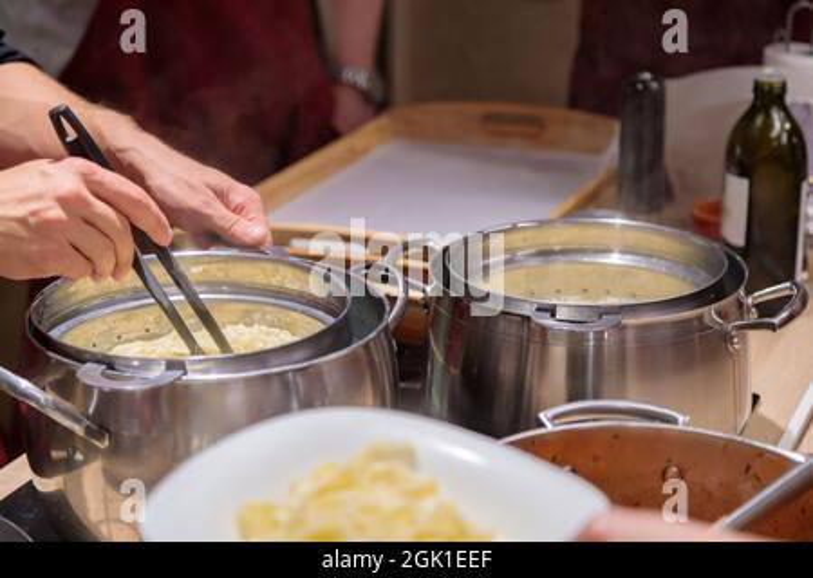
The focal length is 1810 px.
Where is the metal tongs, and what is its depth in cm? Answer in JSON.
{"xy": [141, 239], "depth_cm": 143.8}
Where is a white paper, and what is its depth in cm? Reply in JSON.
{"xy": [445, 188], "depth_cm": 224.4}
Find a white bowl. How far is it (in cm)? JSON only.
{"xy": [344, 434], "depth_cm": 110.2}
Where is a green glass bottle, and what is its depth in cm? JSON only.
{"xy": [766, 186], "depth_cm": 179.9}
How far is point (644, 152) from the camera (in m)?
2.06
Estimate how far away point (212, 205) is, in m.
1.53
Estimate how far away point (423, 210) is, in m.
2.15
